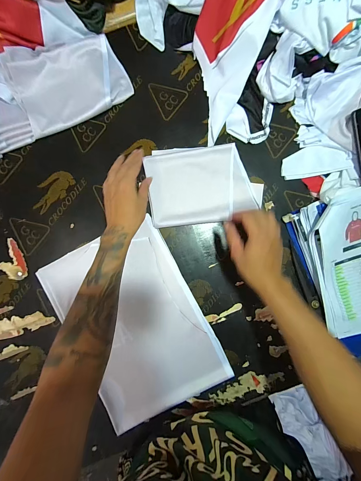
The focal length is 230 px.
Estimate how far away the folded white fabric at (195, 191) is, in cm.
51.2
